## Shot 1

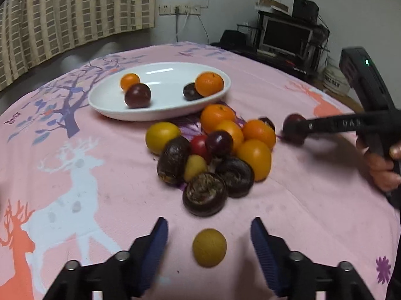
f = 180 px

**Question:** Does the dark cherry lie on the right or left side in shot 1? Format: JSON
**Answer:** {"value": "left"}

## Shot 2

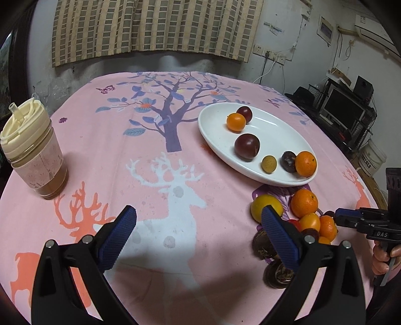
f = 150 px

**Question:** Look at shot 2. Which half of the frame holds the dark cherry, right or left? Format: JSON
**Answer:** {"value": "right"}

